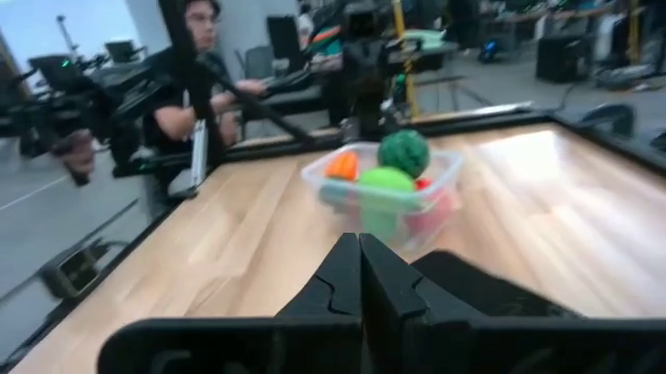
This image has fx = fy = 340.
(1) The spot at (x=221, y=157) vs the spot at (x=478, y=157), which is nearer the lens?
a) the spot at (x=221, y=157) b) the spot at (x=478, y=157)
Solution: b) the spot at (x=478, y=157)
(2) Depth ordering question: the spot at (x=586, y=309) in front of the spot at (x=255, y=21) relative to the camera?
a) No b) Yes
Solution: b) Yes
(3) Depth ordering question: the spot at (x=184, y=46) in front of the spot at (x=224, y=268) relative to the camera?
a) No b) Yes
Solution: a) No
(4) Tell me how far into the scene the spot at (x=338, y=175) sits, measured from the camera.
a) 20.7 cm b) 42.0 cm
Solution: b) 42.0 cm
(5) What distance separates the spot at (x=338, y=175) from the spot at (x=224, y=268)?
a) 84.3 cm b) 17.6 cm c) 29.7 cm d) 50.0 cm
Solution: b) 17.6 cm
